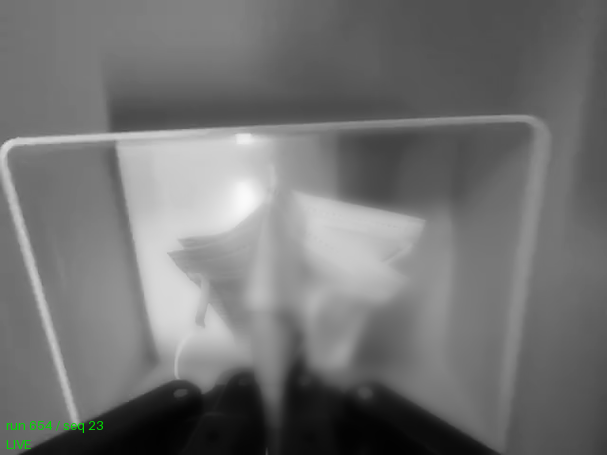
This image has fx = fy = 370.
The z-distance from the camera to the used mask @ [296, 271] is 13.3 cm.
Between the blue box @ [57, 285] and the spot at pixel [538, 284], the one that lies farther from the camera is the spot at pixel [538, 284].
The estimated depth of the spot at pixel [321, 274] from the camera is 14.0 cm.
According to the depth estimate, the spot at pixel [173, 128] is 31.2 cm from the camera.
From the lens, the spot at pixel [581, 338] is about 35.4 cm away.
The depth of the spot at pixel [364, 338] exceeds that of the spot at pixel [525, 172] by 15.3 cm.
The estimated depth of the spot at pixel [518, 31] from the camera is 27.9 cm.
